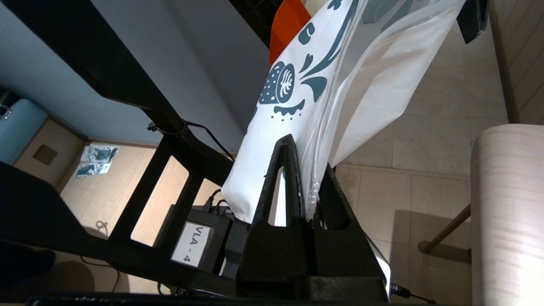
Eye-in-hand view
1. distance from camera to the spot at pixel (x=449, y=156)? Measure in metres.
1.037 metres
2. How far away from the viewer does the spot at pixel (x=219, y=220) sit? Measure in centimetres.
51.7 centimetres
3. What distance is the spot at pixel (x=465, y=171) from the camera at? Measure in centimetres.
99.0 centimetres
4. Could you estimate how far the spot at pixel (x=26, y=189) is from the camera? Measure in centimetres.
10.1 centimetres
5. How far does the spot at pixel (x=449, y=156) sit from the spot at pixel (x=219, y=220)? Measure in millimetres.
942 millimetres
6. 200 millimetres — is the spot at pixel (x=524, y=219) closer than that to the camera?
no
